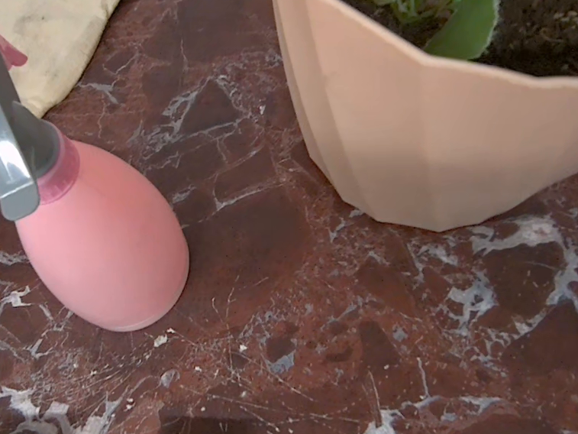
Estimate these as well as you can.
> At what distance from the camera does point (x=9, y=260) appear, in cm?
33 centimetres
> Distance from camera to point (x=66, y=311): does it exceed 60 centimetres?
no
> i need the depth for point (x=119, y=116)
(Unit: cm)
37 centimetres
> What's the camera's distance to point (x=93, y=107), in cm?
38 centimetres
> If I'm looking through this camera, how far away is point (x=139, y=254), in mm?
256 millimetres
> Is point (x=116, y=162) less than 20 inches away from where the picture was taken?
yes
